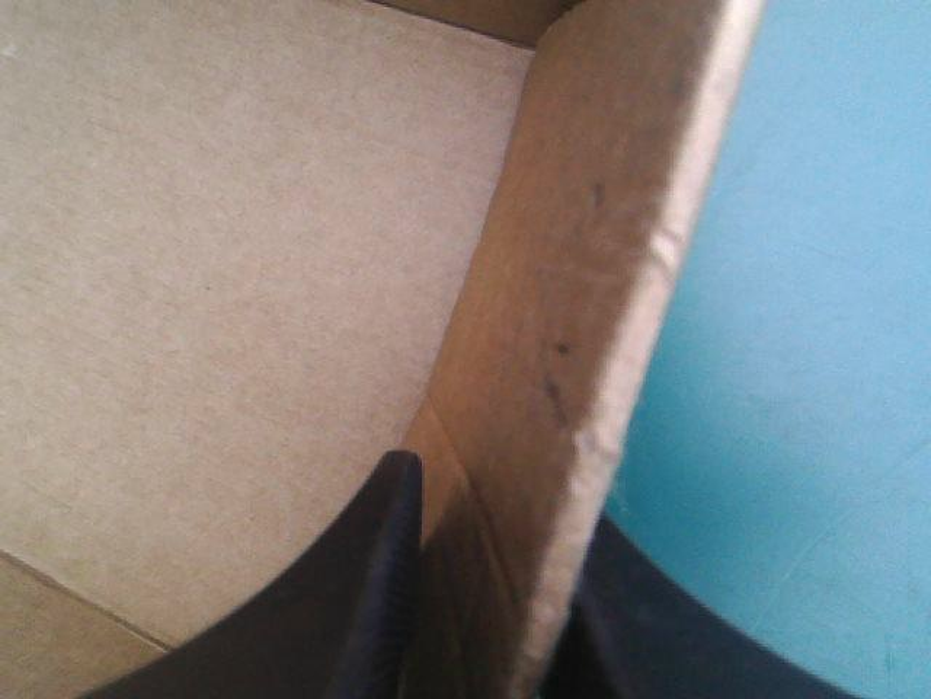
<question>Depth to the box near (259, 258), please. Answer in a sentence.</question>
<answer>I'd say 17.5 centimeters.</answer>
<question>Checking alignment with the box near (259, 258): does the arm go left or right? Tell me briefly.</question>
<answer>Going by the photo, left.</answer>
